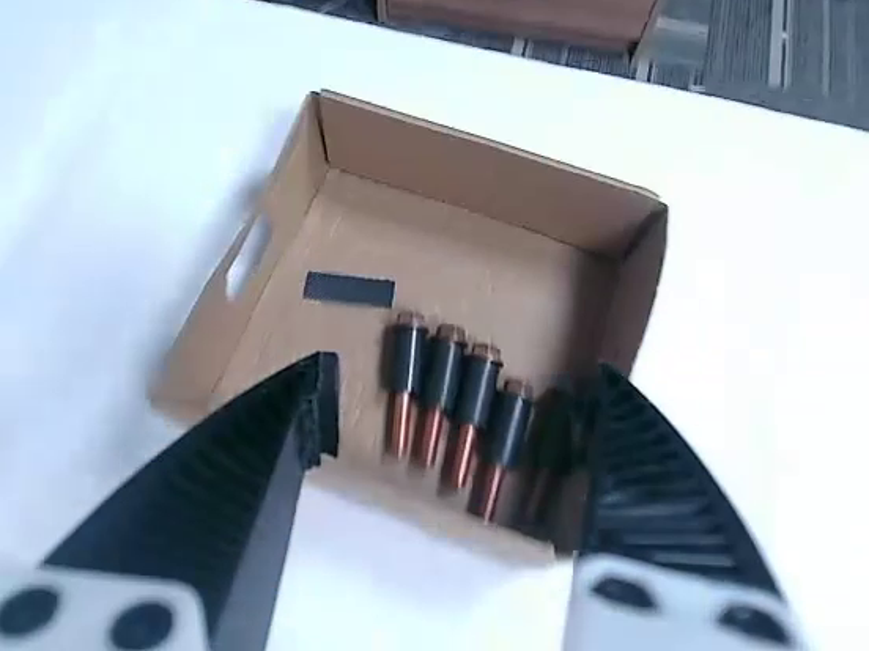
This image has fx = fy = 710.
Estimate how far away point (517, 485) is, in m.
0.34
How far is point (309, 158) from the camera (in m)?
0.40
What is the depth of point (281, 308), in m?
0.39
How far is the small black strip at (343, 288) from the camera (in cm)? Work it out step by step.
True size ≈ 5.0 cm
Edges: (305, 285), (394, 294)
Size in pixels = √((394 - 305)² + (294 - 285)²) = 89 px
Depth = focal length × true size / size in pixels = 710 × 5.0 / 89 = 39.9 cm
